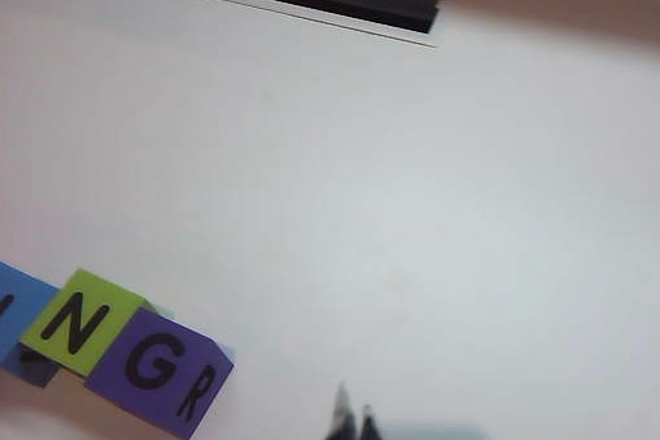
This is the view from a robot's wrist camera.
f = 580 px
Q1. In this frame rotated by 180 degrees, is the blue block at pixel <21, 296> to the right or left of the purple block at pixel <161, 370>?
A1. right

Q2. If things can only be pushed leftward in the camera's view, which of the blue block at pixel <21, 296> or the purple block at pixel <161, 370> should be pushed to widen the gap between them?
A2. the blue block

